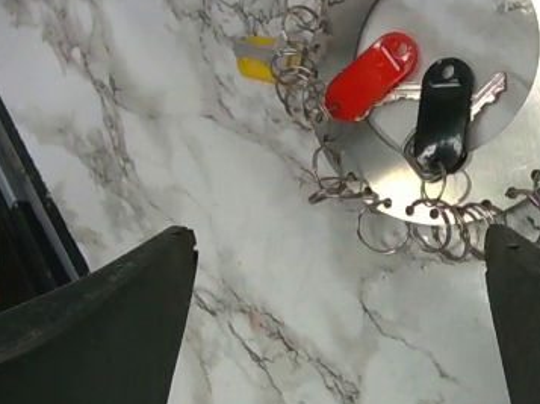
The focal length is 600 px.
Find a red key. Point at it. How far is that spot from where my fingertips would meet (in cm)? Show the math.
Where the fingertips would meet: pixel (336, 239), depth ≈ 14.9 cm
Red key: pixel (389, 59), depth ≈ 25.8 cm
Ahead = object depth - fingertip depth = 25.8 - 14.9 = 10.9 cm
Right of the fingertips ≈ 1.8 cm
Down from the fingertips ≈ -6.3 cm
Distance = sqrt(ahead^2 + right^2 + down^2) = sqrt(10.9^2 + 1.8^2 + (-6.3)^2) = 12.7 cm
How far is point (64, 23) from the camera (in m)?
0.43
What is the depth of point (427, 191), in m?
0.25
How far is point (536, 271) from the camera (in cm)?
10.7
